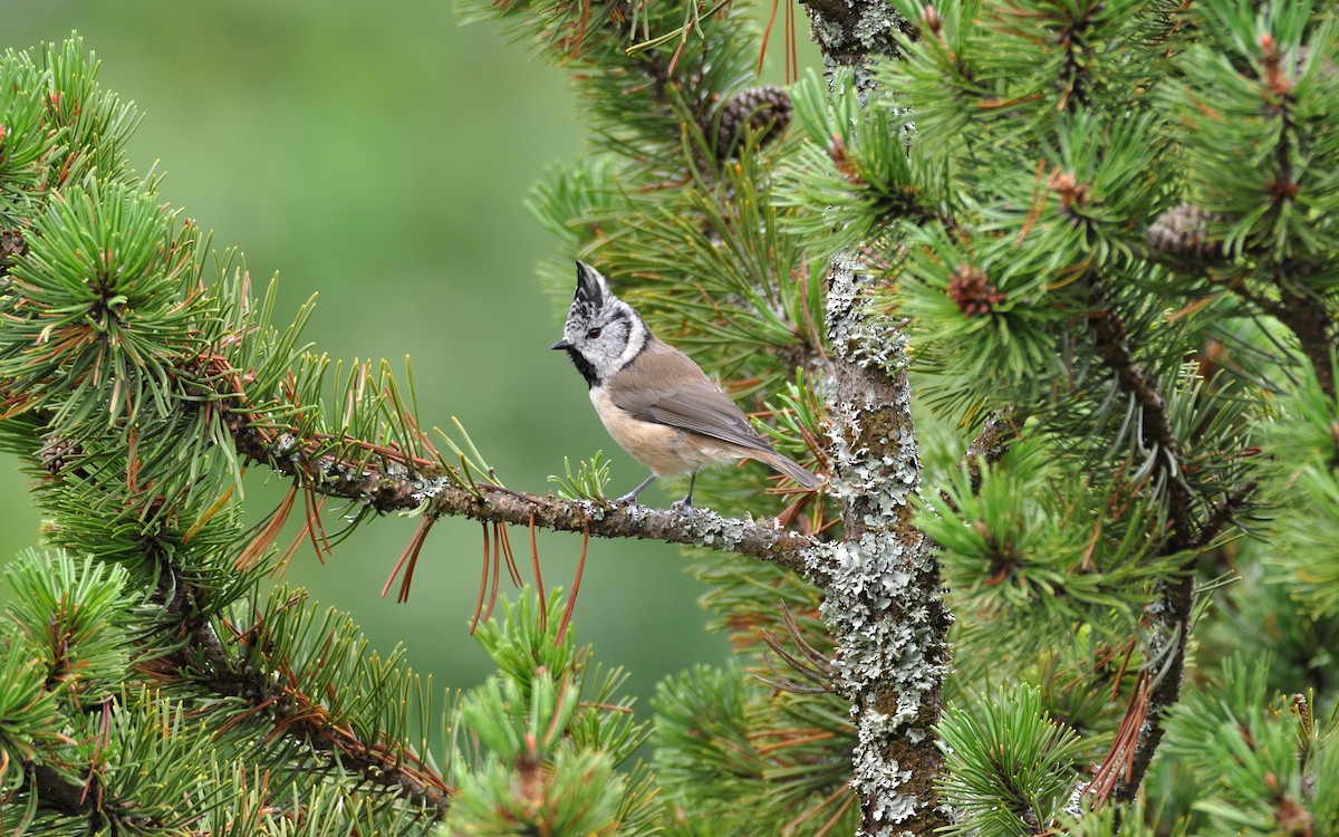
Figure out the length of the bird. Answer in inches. 4.3 in
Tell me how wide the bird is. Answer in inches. 1.6 in
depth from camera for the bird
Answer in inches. 25.5 in
